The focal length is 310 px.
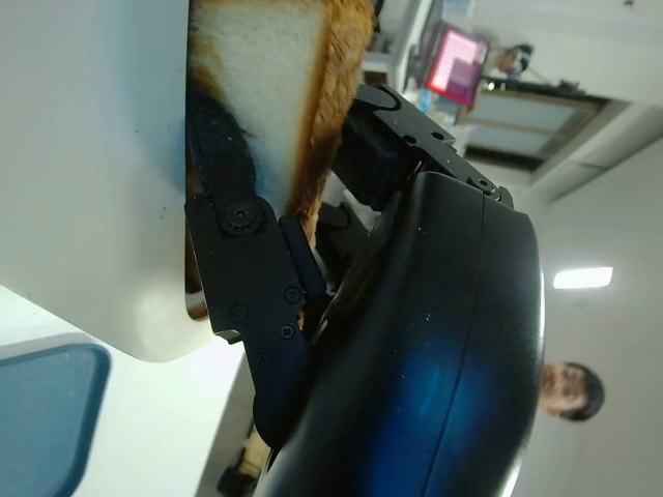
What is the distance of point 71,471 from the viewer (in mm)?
275

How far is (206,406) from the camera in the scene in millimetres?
503

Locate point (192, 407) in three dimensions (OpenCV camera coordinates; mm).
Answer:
(-188, 242, 457)

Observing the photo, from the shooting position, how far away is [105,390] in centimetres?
28.4

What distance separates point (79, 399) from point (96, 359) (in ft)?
0.12

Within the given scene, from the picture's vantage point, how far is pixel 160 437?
0.40 m

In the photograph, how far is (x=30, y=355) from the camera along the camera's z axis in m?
0.21

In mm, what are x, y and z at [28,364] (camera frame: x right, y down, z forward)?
(-203, 85, 211)

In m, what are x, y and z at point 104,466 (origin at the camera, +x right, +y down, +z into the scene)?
(-0.226, 0.234, 0.319)

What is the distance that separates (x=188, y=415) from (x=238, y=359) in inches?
4.75

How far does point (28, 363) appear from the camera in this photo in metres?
0.21

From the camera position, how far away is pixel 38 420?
230 millimetres

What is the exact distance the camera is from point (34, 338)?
212 millimetres

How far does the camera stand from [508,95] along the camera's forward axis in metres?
2.82
